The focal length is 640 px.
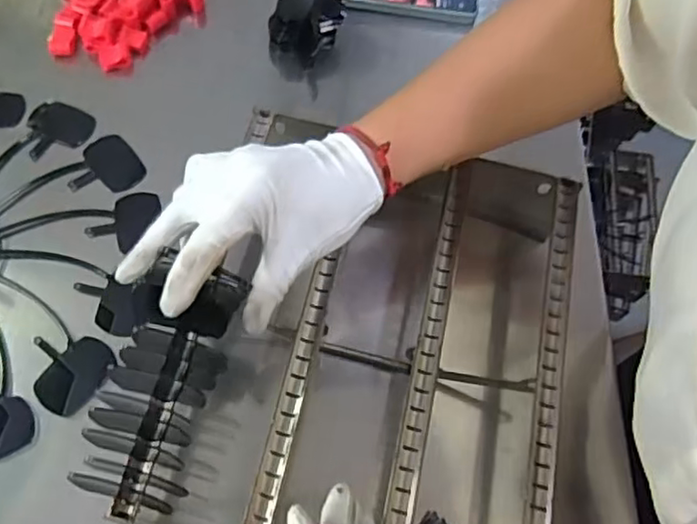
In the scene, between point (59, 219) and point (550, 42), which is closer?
point (550, 42)

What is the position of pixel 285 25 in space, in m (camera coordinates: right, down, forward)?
(-0.058, -0.208, 0.573)

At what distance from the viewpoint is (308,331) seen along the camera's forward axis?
0.410 m

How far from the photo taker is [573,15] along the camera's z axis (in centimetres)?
40.7

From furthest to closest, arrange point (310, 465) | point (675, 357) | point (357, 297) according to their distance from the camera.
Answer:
point (357, 297)
point (310, 465)
point (675, 357)

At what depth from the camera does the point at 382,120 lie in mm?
409

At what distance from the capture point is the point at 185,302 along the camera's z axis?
1.136 ft

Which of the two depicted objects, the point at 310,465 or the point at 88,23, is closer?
the point at 310,465

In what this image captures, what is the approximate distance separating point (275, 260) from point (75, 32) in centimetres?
36.4

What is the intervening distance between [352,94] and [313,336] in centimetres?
32.2

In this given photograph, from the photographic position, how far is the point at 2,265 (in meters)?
0.467

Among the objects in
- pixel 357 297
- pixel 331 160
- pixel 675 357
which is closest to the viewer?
pixel 675 357

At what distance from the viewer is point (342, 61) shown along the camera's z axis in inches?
24.78

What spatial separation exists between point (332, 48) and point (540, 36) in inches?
10.20

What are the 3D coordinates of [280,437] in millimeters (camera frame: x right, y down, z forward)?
(-41, 105, 376)

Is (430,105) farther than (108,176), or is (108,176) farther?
(108,176)

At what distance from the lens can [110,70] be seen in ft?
1.883

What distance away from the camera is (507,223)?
537 mm

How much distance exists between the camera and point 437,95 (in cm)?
40.7

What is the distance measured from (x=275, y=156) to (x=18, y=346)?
0.238 metres

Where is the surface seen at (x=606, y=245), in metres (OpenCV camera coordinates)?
(0.479, -0.028, 1.278)

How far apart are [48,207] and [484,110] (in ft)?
1.112

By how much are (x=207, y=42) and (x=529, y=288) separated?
15.68 inches
